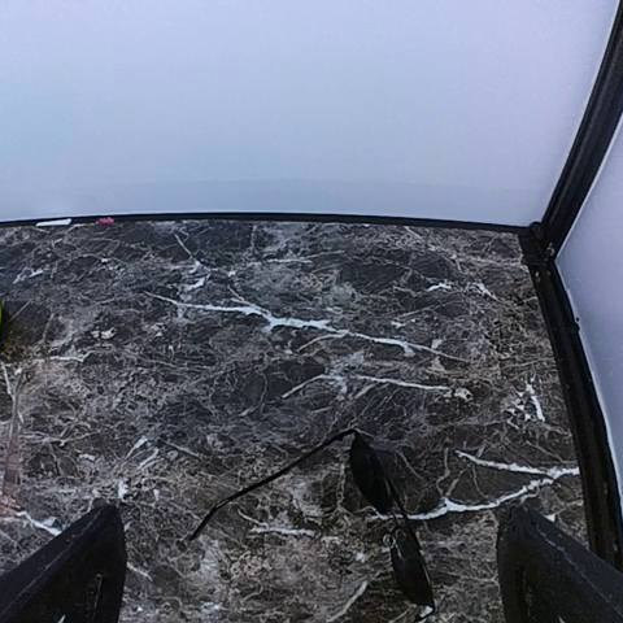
Input: Camera view: the sunglasses at <382, 505> left or right of the gripper?
Output: right
